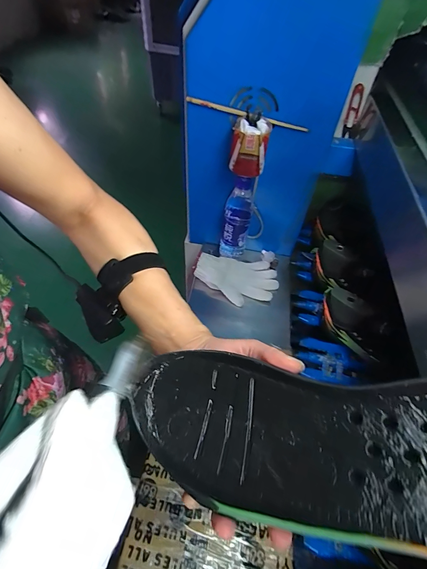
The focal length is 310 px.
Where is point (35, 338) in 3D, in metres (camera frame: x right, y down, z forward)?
(-0.205, 0.062, 0.351)

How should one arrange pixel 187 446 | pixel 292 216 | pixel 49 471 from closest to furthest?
pixel 49 471 < pixel 187 446 < pixel 292 216

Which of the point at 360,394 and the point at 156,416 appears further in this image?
the point at 156,416

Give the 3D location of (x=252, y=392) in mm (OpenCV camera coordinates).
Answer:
(31, 85, 241)

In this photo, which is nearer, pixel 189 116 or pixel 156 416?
pixel 156 416

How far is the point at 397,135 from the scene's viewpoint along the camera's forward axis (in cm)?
47.2

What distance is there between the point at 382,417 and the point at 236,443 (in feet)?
0.339

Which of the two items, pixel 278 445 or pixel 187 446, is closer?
pixel 278 445

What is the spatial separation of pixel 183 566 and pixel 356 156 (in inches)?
28.35

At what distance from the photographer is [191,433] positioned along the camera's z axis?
0.803 ft

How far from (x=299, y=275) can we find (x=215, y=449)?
0.647m

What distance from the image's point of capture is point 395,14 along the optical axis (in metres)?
0.448

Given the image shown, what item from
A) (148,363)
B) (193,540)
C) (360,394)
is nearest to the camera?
(360,394)

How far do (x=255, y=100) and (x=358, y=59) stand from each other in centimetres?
17.8

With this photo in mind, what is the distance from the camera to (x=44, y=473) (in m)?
0.157

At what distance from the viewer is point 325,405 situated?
205 mm

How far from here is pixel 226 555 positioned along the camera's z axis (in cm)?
43.1

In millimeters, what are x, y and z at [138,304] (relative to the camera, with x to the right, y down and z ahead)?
(-78, 21, 318)

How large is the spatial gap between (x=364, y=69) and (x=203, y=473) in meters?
0.626

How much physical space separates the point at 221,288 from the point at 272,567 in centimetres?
48.4

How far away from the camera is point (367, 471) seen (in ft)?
0.584

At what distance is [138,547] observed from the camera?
0.427 meters

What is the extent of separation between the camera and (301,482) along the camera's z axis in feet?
0.633
